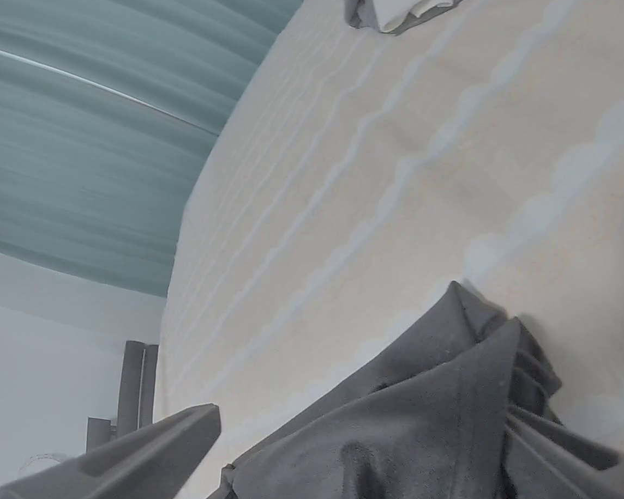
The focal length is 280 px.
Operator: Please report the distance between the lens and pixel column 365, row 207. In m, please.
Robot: 0.195 meters
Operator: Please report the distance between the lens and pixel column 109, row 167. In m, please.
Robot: 1.485 meters
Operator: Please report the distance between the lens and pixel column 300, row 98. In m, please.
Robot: 0.392 meters
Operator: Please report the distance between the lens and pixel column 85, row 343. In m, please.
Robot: 1.847 meters
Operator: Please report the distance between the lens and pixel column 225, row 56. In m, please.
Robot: 1.168 meters
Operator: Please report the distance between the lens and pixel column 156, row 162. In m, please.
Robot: 1.522 meters
